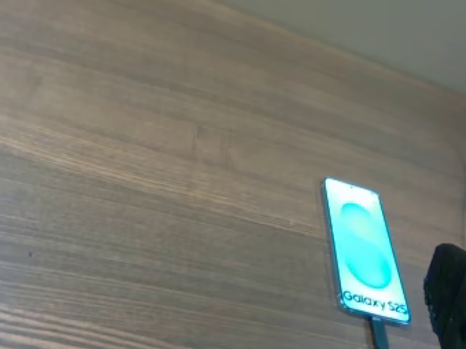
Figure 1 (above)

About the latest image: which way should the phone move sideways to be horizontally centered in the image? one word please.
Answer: Left
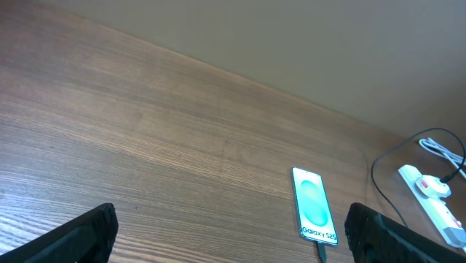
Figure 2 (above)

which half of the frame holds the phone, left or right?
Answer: Right
